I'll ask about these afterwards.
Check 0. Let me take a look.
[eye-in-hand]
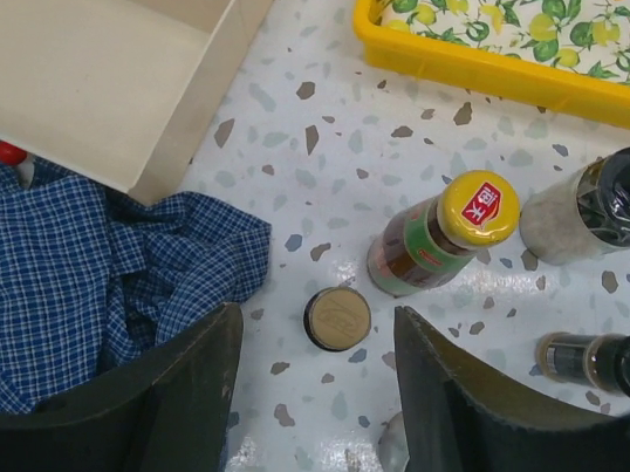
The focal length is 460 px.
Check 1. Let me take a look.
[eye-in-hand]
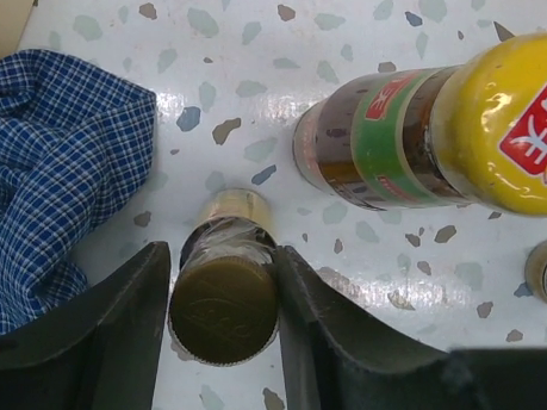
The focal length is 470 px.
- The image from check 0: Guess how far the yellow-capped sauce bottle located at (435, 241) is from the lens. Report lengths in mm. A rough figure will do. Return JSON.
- {"result_mm": 213}
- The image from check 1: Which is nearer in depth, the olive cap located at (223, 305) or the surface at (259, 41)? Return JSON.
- {"result": "olive cap located at (223, 305)"}
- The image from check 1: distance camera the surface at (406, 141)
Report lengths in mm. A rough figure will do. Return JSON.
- {"result_mm": 109}
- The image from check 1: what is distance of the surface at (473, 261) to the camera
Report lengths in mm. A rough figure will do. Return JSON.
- {"result_mm": 281}
